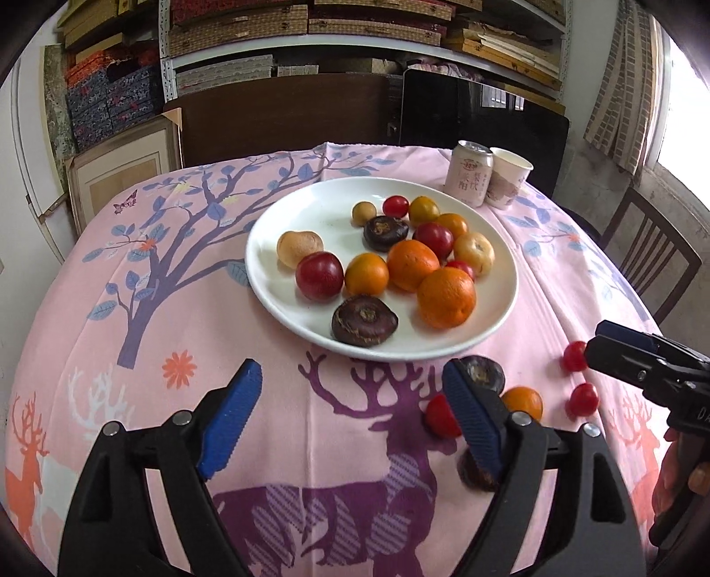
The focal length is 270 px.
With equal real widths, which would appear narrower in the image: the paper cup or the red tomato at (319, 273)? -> the paper cup
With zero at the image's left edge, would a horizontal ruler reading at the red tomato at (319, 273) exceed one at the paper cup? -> no
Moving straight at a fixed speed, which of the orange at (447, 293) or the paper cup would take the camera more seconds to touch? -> the paper cup
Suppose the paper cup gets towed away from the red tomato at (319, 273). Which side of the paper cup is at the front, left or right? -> right
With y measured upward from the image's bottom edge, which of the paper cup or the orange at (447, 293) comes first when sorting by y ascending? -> the orange
